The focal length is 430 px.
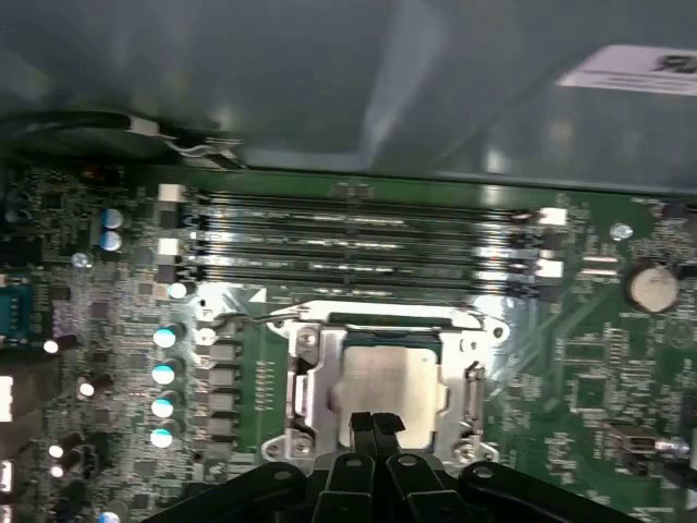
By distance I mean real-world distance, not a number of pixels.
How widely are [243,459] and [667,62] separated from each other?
0.621 ft

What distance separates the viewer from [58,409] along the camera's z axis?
179 mm

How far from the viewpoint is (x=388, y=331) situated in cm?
18.1

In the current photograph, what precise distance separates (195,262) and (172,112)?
0.064 meters

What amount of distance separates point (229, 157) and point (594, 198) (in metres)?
0.156

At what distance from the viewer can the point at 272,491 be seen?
99mm

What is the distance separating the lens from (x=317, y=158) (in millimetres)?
169

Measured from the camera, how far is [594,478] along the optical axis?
7.59 inches

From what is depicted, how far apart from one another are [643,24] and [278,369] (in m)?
0.162

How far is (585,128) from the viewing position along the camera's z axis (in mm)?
106

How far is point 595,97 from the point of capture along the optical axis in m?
0.087

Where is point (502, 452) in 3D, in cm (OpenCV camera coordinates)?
(6.9, 8.2, 19.0)

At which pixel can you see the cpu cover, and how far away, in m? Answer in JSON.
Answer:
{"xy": [307, 376], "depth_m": 0.178}

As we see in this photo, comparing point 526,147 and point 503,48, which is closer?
point 503,48

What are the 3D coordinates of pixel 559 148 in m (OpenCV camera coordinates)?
(0.064, -0.035, 0.128)

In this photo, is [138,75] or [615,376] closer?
[138,75]

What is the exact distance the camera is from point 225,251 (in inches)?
7.00

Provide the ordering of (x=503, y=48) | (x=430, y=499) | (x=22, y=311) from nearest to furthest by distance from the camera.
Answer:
(x=503, y=48) → (x=430, y=499) → (x=22, y=311)
